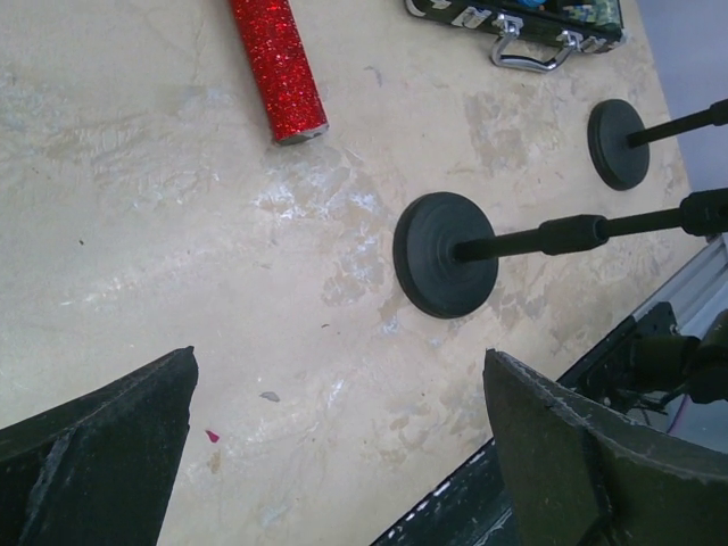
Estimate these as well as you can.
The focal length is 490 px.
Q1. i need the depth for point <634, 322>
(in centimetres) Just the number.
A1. 58

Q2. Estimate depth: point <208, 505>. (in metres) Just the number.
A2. 0.31

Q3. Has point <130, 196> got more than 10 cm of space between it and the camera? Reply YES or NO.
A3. YES

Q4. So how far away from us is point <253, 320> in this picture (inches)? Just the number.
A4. 13

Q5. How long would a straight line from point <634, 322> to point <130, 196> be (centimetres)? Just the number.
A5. 55

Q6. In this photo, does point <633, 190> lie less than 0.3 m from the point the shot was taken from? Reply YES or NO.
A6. NO

